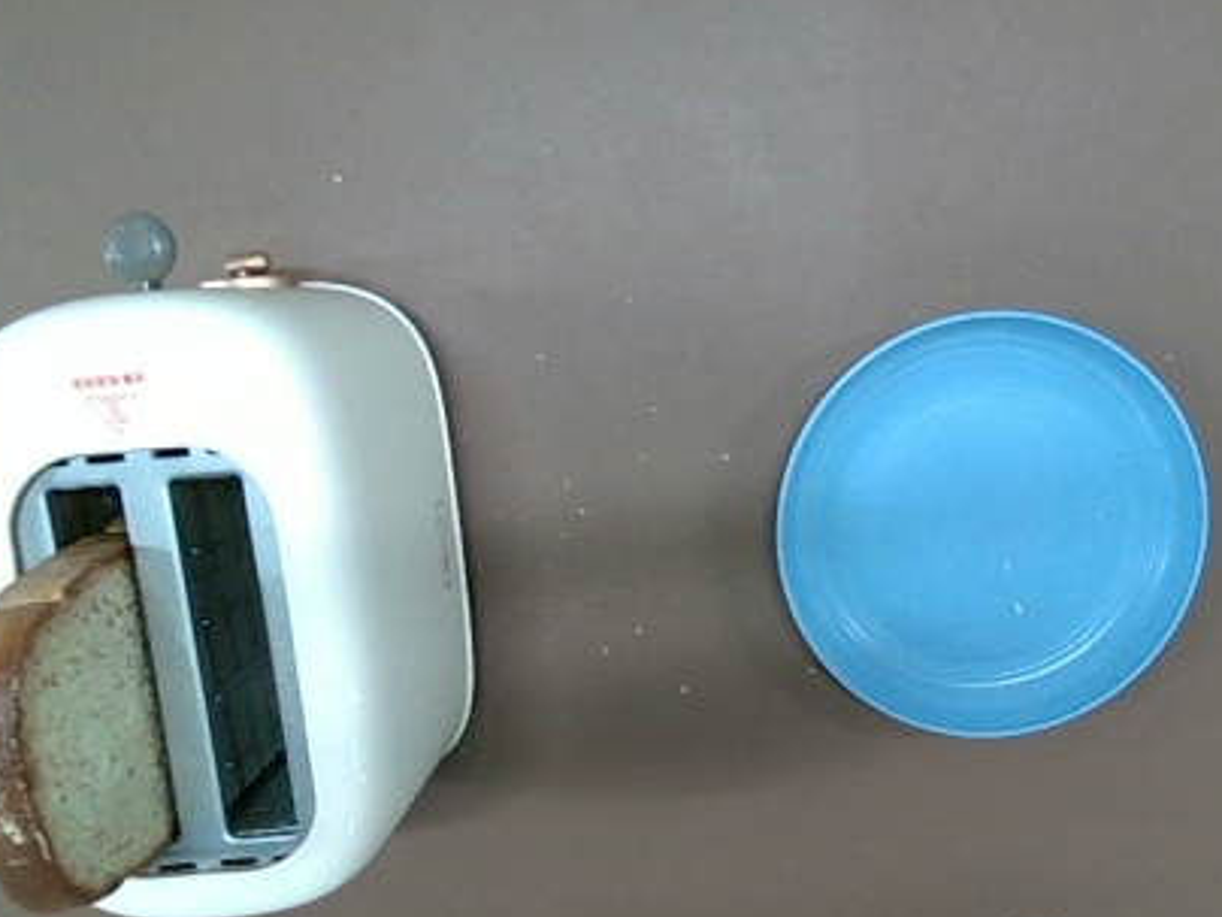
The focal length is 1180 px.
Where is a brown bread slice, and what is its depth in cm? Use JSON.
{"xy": [52, 700], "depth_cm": 34.6}
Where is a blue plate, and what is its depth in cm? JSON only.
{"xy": [993, 488], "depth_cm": 55.0}
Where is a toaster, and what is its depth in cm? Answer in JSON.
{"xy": [249, 419], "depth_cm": 38.6}
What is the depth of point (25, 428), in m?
0.38
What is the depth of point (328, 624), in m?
0.40
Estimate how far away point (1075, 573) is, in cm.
55.7
